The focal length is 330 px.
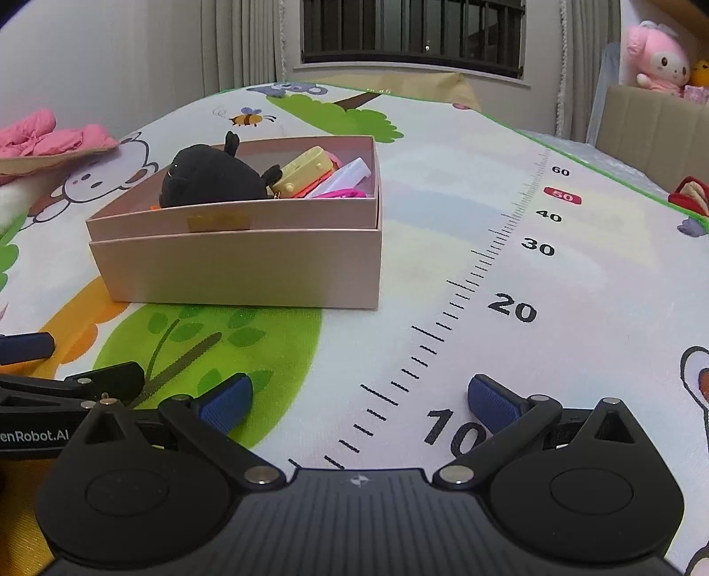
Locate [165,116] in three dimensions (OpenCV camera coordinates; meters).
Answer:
(-0.409, -0.384, 0.531)

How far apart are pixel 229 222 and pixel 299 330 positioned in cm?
7.0

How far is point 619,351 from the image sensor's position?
15.7cm

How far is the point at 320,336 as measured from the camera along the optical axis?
0.177m

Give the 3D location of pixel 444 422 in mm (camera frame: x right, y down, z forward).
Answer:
(36, 53, 130)

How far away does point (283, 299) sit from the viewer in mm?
189

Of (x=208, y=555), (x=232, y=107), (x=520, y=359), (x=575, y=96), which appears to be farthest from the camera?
(x=575, y=96)

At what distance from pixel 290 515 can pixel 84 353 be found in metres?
0.196

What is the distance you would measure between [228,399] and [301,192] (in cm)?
18.9

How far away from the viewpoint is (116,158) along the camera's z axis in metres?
0.420

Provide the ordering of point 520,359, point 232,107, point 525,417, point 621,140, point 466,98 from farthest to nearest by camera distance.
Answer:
point 621,140 → point 466,98 → point 232,107 → point 520,359 → point 525,417

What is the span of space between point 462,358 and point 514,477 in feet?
0.368

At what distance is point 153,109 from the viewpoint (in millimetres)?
1125

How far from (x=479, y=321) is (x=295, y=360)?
105 millimetres

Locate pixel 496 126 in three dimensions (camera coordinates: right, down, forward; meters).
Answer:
(0.274, -0.343, 0.557)

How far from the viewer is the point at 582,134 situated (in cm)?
152.0

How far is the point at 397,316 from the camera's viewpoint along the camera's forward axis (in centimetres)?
18.8

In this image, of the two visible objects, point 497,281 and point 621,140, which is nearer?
point 497,281

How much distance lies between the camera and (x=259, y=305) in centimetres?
19.5

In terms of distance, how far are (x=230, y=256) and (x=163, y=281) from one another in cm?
5.5

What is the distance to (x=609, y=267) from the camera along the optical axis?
234mm

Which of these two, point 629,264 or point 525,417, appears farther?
point 629,264

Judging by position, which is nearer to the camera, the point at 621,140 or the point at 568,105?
the point at 621,140
